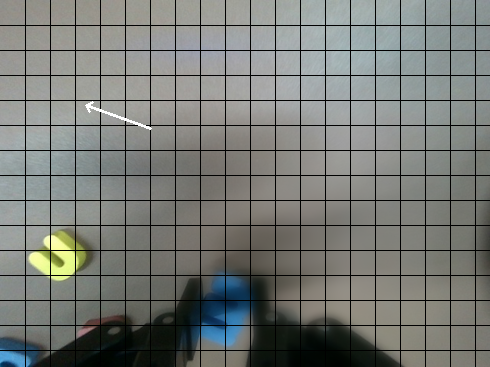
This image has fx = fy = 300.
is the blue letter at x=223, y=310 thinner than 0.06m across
Yes
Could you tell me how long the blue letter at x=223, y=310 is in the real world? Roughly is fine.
It comes to about 0.04m.
